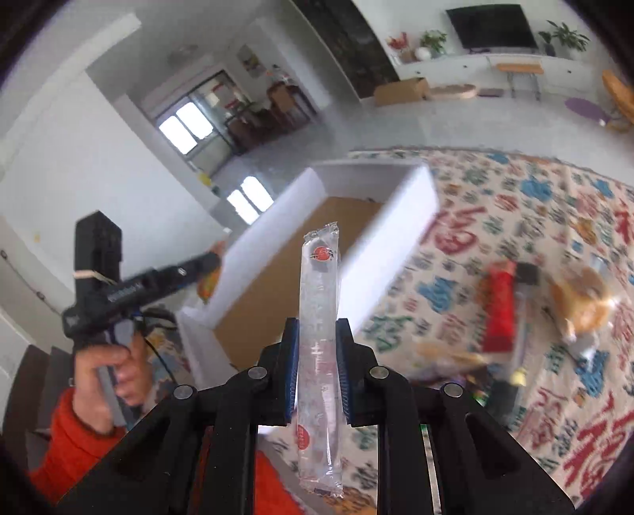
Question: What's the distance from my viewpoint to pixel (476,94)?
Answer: That's 158.3 centimetres.

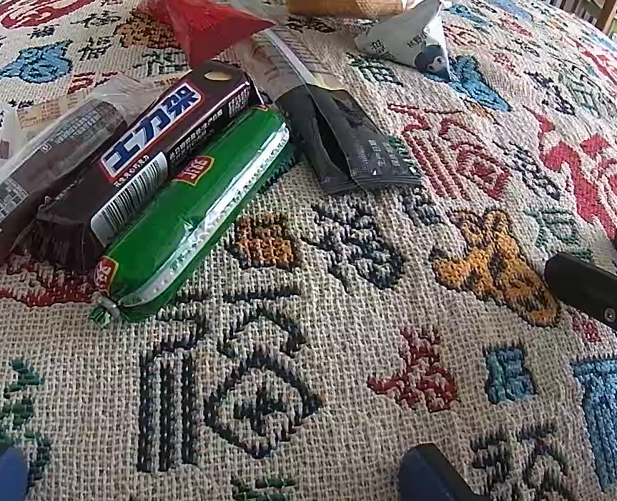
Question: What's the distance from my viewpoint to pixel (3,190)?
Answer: That's 11.9 centimetres.

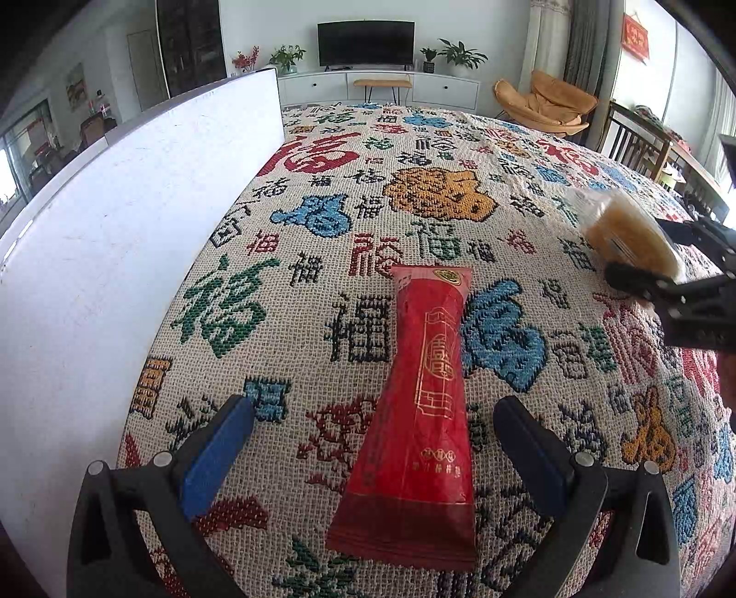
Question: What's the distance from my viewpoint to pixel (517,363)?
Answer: That's 12.4 centimetres.

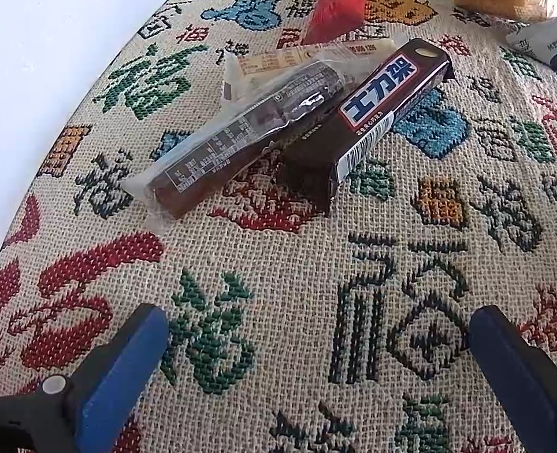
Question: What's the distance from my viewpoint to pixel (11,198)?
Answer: That's 14.0 centimetres.

